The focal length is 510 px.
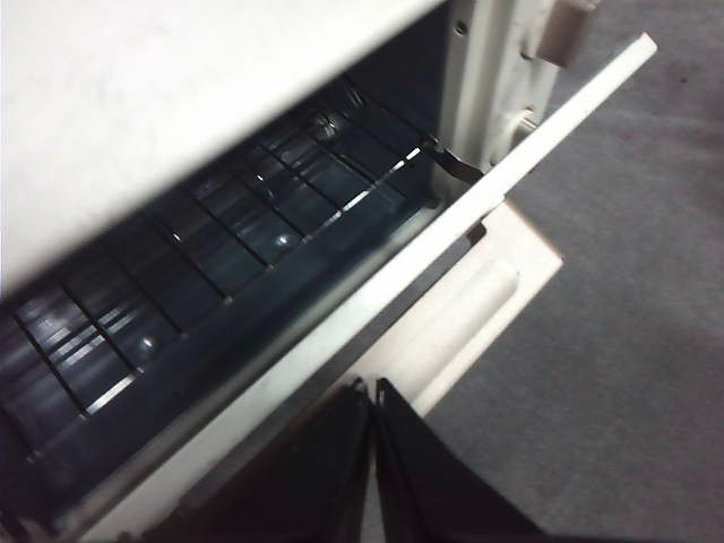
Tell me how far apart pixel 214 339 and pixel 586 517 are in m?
0.20

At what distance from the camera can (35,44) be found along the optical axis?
3.98 inches

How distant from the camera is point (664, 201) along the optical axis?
350 millimetres

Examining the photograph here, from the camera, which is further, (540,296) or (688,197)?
(688,197)

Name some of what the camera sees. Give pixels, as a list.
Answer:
- dark wire rack (227, 242)

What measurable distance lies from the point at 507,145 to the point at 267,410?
0.536 feet

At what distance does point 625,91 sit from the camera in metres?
0.40

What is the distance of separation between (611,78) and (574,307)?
18.1 cm

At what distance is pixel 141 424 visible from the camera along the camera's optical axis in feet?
0.75

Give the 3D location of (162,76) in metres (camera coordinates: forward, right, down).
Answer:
(0.114, -0.046, -0.043)

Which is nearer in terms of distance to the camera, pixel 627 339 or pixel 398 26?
pixel 398 26

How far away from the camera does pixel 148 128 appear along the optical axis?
4.49 inches

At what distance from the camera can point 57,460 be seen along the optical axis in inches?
8.59

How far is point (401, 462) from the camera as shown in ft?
0.27

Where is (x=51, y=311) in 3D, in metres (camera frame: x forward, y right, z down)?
(0.263, -0.162, 0.020)

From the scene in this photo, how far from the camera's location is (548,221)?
346 millimetres

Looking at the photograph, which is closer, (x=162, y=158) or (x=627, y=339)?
(x=162, y=158)
